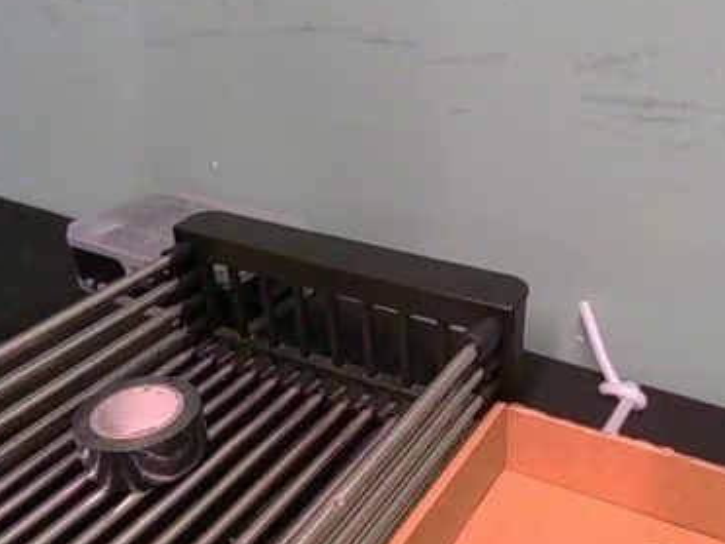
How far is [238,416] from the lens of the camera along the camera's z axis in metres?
0.419

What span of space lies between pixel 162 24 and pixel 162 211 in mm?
128

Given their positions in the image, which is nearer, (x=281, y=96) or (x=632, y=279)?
(x=632, y=279)

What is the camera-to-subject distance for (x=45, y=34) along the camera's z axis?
64.9cm

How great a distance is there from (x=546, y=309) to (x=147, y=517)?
25.4 cm

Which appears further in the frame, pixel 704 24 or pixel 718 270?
pixel 718 270

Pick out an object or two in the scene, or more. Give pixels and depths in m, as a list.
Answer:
- silver tape [141,427]: 0.376 m
- black box [361,266]: 0.403 m

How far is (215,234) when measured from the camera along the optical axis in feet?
1.470

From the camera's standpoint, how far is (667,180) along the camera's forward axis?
387 mm

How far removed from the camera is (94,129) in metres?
0.661

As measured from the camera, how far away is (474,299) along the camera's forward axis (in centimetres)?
36.2

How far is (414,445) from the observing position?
0.308m

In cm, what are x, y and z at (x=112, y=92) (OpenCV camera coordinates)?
(-18.9, -13.5, 62.9)

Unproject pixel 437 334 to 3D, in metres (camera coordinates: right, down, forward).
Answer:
(0.039, 0.032, 0.394)

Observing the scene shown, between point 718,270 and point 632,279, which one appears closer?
point 718,270

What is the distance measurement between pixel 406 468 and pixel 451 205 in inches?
8.43

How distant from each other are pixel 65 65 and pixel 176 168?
125mm

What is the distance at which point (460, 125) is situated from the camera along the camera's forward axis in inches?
17.71
